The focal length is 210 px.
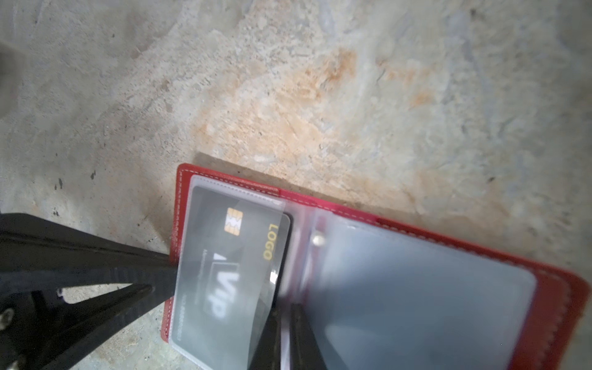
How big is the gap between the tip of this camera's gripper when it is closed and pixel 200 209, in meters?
0.067

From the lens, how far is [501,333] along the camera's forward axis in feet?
0.235

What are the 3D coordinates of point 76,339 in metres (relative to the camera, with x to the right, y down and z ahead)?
(-0.093, 0.058, 0.092)

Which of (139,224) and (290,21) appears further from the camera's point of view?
(139,224)

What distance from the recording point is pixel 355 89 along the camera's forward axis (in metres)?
0.088

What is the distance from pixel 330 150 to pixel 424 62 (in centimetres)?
4.5

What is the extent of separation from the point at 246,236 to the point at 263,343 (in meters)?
0.046

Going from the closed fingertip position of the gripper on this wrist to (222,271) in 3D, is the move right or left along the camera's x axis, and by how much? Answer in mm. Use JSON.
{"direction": "left", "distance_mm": 32}

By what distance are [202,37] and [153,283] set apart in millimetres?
130

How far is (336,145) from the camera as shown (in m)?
0.092

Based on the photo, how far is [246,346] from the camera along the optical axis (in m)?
0.106

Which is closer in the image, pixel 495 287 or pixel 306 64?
pixel 495 287

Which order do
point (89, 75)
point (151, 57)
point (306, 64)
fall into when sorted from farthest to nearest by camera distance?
1. point (89, 75)
2. point (151, 57)
3. point (306, 64)

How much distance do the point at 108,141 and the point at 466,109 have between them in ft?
0.684

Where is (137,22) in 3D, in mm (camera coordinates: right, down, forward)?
(-95, -108, 135)

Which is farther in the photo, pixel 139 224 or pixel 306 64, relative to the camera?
pixel 139 224

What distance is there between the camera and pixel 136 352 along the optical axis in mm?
150

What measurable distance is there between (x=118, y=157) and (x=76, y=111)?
0.202 ft

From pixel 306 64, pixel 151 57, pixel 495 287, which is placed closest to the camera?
pixel 495 287

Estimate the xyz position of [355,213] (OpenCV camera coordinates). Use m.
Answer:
(0.030, 0.006, 0.090)

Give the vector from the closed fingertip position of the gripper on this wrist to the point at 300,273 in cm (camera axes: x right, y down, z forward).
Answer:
(0.8, -1.8, 0.3)

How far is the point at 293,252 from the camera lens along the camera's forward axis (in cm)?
9.7

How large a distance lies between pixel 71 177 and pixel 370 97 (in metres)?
0.229

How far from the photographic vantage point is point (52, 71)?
175 mm

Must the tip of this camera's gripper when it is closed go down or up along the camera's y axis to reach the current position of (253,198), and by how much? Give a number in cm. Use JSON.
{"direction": "up", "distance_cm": 5.1}

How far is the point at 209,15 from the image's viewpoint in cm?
11.4

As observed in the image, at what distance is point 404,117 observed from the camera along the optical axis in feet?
0.268
